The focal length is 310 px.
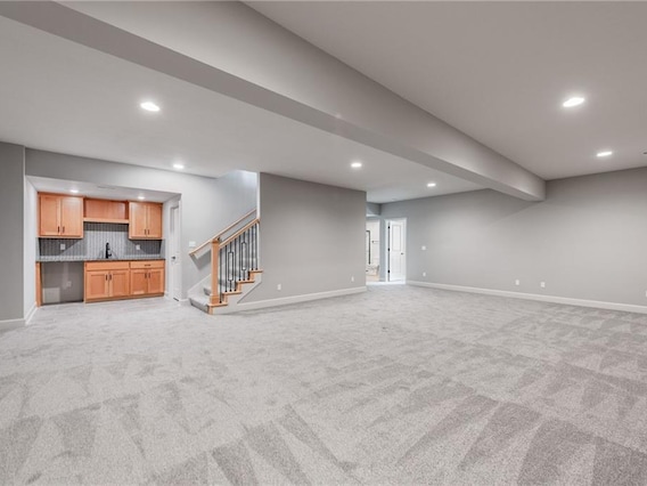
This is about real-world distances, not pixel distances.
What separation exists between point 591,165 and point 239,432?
6.80m

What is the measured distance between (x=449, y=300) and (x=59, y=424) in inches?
254

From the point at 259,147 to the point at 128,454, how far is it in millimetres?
3799

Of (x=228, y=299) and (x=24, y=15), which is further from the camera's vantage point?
(x=228, y=299)

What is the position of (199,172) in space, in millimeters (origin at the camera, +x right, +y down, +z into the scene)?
(-2461, -1402, 6283)

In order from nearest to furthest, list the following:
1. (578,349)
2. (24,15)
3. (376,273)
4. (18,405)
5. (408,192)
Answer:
(24,15) < (18,405) < (578,349) < (408,192) < (376,273)

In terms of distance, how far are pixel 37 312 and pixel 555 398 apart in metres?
7.83

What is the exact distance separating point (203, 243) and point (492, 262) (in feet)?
22.6

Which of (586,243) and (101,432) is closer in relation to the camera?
(101,432)

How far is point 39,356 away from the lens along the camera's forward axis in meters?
3.50

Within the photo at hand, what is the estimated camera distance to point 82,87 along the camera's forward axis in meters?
2.95

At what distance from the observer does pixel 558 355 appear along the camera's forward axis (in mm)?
3305

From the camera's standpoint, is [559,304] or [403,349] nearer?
[403,349]

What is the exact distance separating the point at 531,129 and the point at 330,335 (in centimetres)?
367

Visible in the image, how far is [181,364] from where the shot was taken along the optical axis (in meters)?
3.21

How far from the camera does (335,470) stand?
1.68 m

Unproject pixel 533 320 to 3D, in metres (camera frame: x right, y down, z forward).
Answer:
(3.45, 1.26, 4.88)

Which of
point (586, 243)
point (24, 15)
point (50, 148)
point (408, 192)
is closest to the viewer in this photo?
point (24, 15)

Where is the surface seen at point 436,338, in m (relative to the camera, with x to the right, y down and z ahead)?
(1.50, 1.25, 3.96)

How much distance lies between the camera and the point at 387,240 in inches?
418

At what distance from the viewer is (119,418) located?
2241mm

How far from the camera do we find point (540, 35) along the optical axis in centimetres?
207

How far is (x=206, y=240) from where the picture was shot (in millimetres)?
6750
